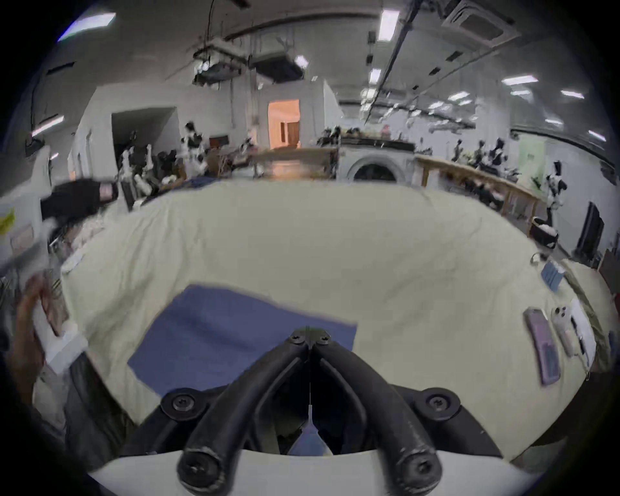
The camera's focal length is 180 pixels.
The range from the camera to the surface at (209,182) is 99.1 cm.
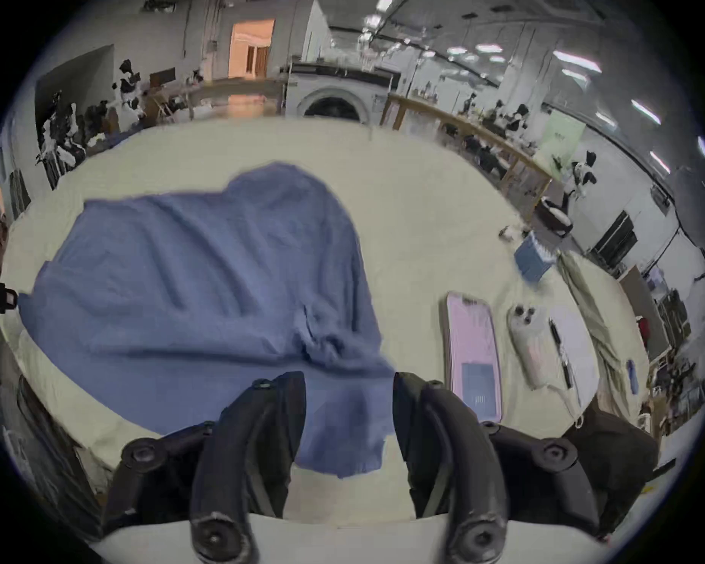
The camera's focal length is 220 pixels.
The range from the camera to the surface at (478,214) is 45.8 cm.
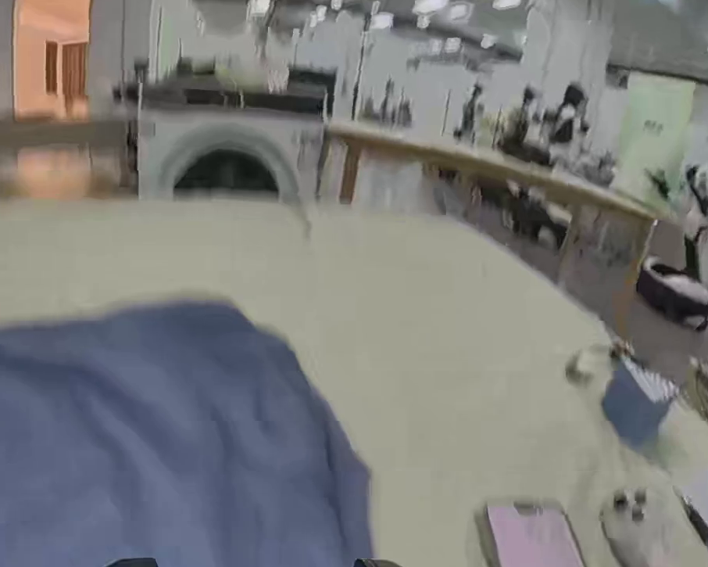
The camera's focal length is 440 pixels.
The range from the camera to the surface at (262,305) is 52.7 cm.
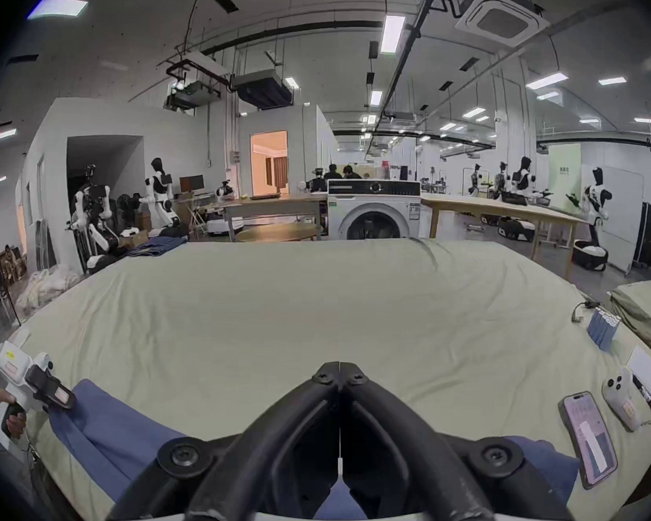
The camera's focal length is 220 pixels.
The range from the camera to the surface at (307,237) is 166.8 cm.
